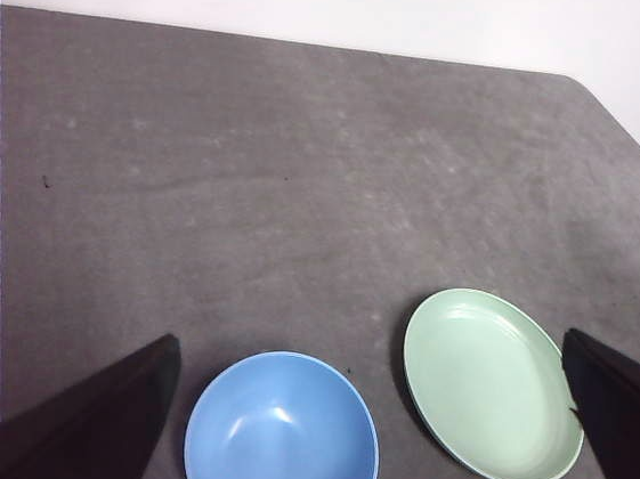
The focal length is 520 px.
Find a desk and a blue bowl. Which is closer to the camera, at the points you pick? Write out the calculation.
Desk: at (285, 176), depth ≈ 61.2 cm
Blue bowl: at (281, 427), depth ≈ 41.3 cm
Depths: 41.3 < 61.2
Answer: blue bowl
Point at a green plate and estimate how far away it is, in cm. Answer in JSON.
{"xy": [493, 386], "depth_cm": 52.2}
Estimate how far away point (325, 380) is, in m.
0.41
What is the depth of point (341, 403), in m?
0.41
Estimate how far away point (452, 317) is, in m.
0.56
